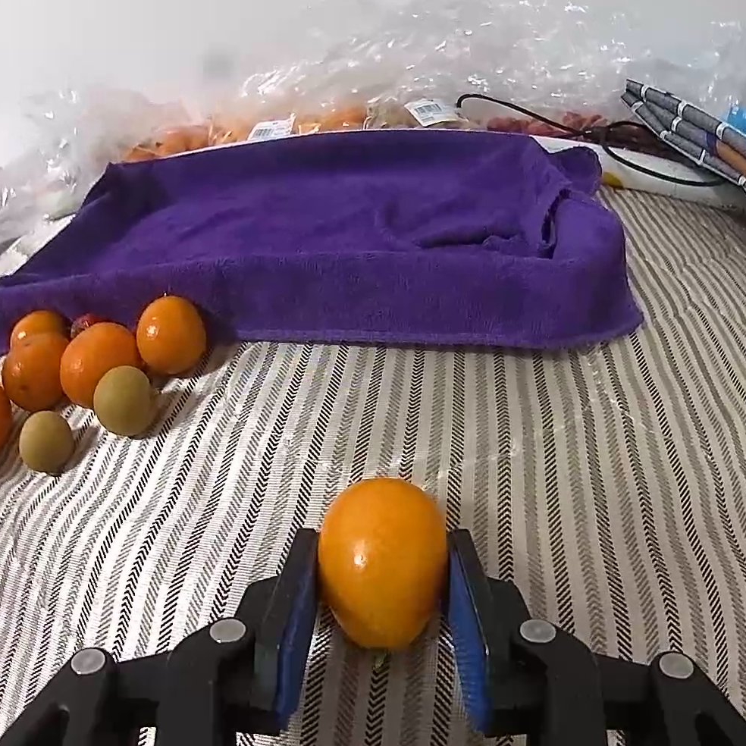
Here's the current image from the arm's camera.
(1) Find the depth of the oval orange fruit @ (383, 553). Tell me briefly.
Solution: About 9.9 centimetres.
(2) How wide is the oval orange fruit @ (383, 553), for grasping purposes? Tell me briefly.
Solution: About 2.9 centimetres.
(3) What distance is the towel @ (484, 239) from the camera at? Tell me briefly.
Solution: Depth: 22.8 centimetres.
